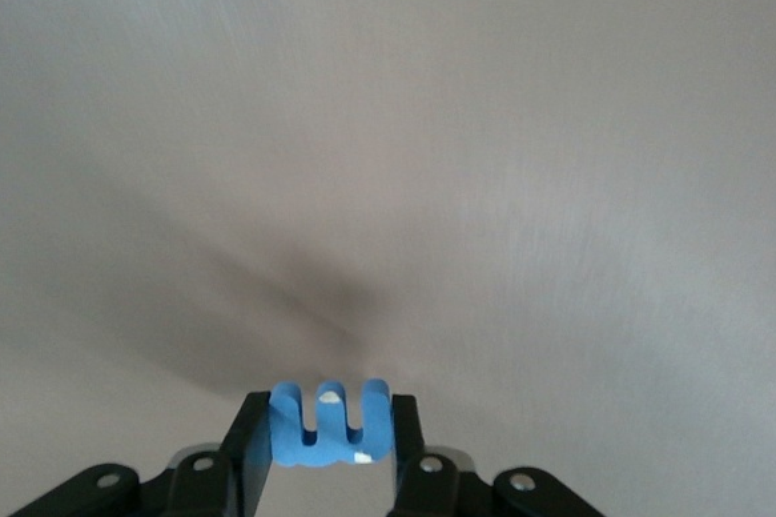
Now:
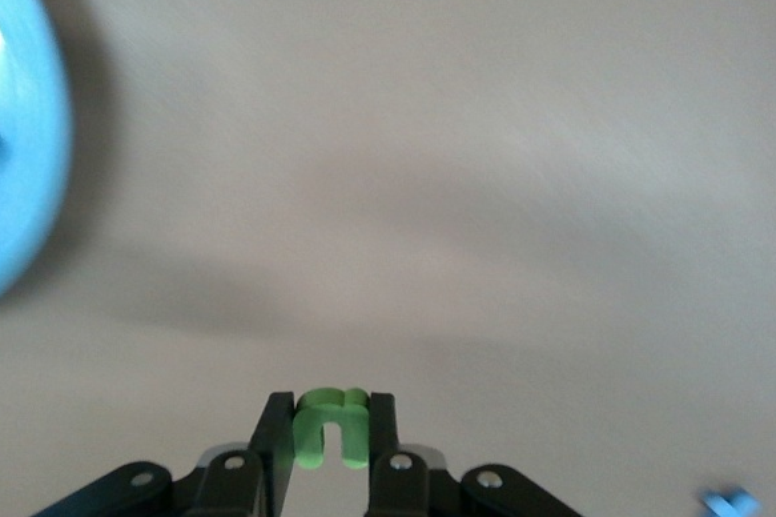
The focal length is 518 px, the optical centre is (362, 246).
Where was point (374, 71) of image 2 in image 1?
out of view
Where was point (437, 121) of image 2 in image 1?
out of view
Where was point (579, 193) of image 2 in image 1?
[570, 176]
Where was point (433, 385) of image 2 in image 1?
[280, 371]
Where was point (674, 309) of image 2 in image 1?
[633, 383]
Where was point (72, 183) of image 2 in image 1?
out of view
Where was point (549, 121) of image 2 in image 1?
[565, 58]
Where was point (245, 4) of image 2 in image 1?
out of view
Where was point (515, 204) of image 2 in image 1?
[481, 156]
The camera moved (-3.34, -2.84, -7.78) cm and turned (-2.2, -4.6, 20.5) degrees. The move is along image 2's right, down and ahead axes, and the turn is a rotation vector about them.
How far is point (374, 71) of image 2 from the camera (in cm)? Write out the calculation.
In image 1: out of view, so can't triangulate
Depth by eye ≈ 21.9 cm
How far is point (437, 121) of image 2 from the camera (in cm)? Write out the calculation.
In image 1: out of view, so can't triangulate
Depth by eye ≈ 22.5 cm
